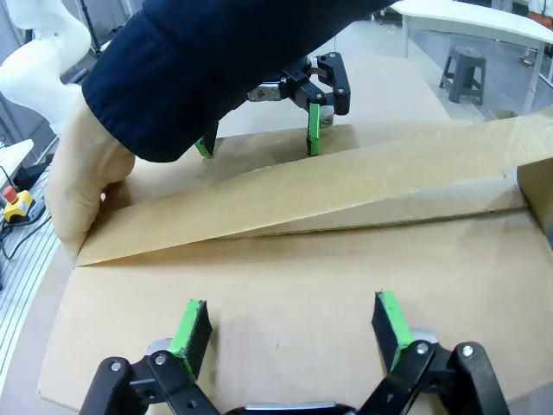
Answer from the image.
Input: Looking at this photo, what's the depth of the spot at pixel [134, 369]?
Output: 99 millimetres
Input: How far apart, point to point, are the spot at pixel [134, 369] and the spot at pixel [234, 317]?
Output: 70 millimetres
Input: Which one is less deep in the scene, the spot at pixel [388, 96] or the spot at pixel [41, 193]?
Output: the spot at pixel [388, 96]
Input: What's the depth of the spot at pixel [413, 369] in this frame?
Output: 88 millimetres
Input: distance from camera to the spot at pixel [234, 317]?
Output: 162 millimetres
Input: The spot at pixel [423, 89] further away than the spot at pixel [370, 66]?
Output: no
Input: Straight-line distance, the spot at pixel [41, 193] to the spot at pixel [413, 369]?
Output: 981 millimetres
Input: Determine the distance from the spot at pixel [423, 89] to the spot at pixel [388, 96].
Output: 72 millimetres
